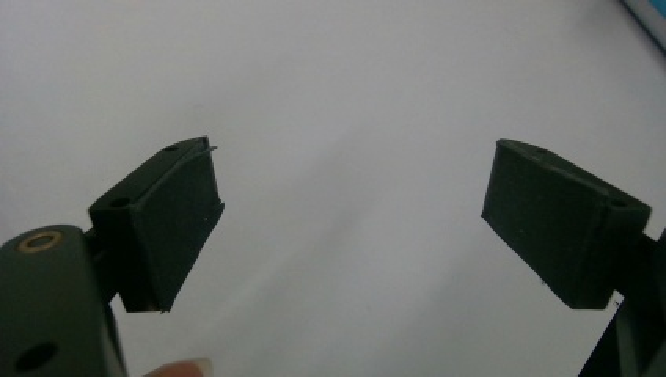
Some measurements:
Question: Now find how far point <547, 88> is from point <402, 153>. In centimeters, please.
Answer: 14 cm

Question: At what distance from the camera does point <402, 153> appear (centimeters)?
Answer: 22 cm

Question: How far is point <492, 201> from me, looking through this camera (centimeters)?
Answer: 10 cm

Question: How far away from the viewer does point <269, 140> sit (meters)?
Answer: 0.20 m

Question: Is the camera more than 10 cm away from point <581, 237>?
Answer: nope

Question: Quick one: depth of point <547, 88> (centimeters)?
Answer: 26 cm

